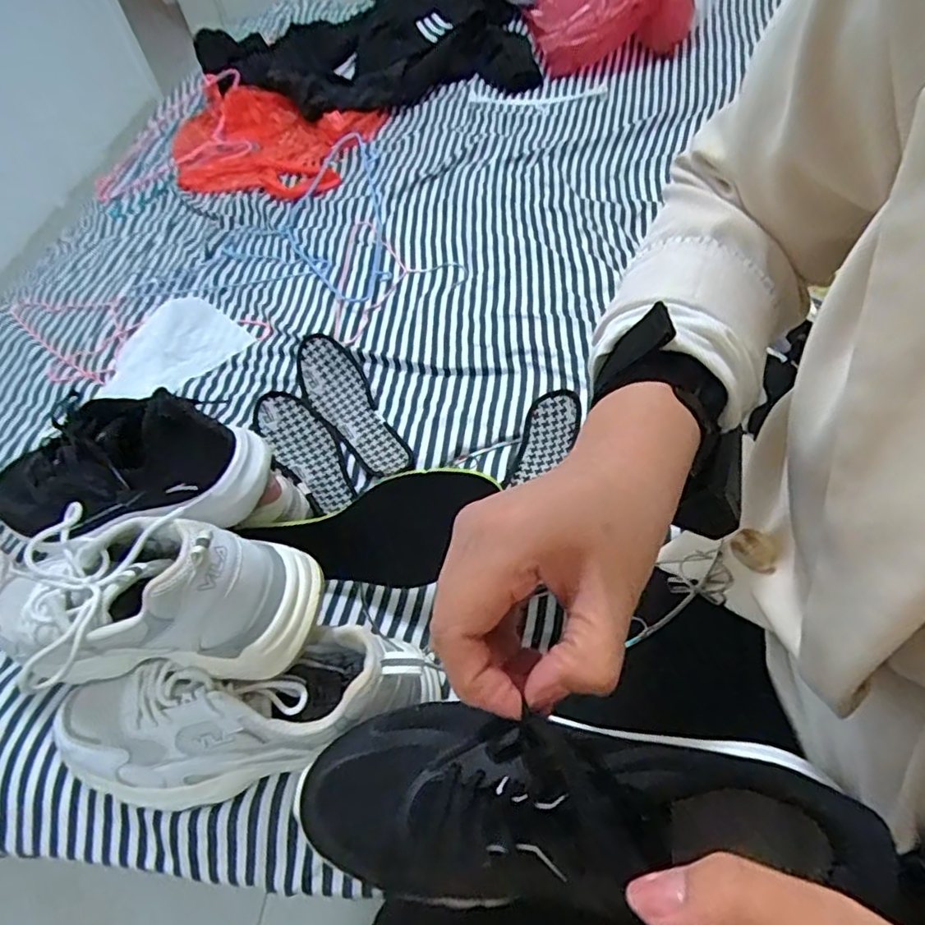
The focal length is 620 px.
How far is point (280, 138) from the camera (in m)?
1.029
